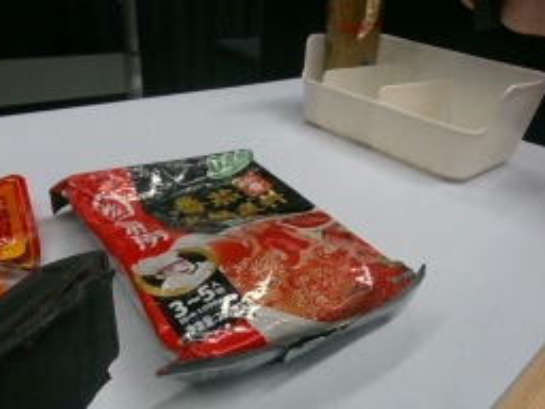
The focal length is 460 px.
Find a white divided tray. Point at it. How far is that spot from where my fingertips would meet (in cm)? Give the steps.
Where the fingertips would meet: at (331, 286), depth: about 11.4 cm
White divided tray: at (439, 105), depth: about 53.6 cm
Ahead = object depth - fingertip depth = 53.6 - 11.4 = 42.2 cm
Right of the fingertips: about 16.2 cm
Down from the fingertips: about -18.3 cm
Distance = sqrt(ahead^2 + right^2 + down^2) = sqrt(42.2^2 + 16.2^2 + (-18.3)^2) = 48.8 cm
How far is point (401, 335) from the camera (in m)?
0.255
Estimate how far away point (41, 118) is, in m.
0.467
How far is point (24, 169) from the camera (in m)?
0.372
